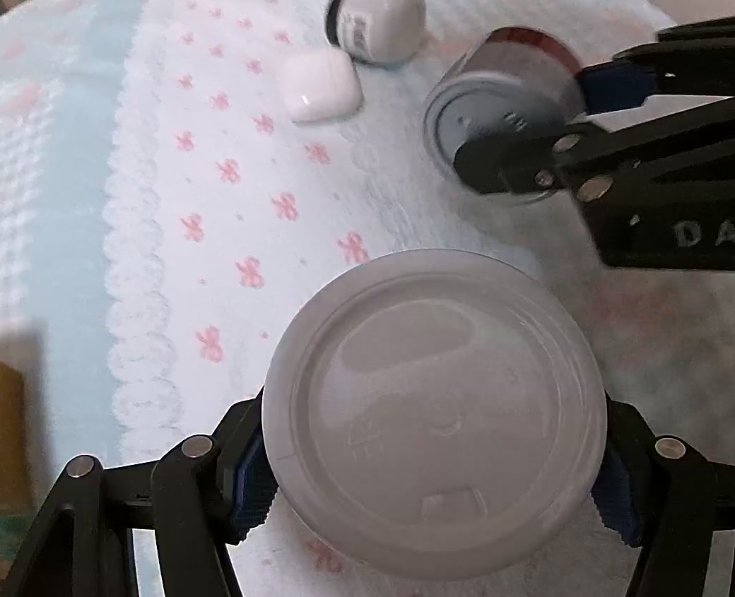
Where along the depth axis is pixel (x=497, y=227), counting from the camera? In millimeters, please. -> Roughly 200mm.
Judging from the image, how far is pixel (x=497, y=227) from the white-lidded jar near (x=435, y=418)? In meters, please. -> Roughly 0.138m.
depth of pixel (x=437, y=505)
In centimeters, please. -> Roughly 7.9cm.
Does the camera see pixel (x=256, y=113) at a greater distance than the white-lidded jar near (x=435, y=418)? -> Yep.
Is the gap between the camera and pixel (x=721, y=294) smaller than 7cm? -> Nope.
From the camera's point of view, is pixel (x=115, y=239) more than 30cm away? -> Nope.
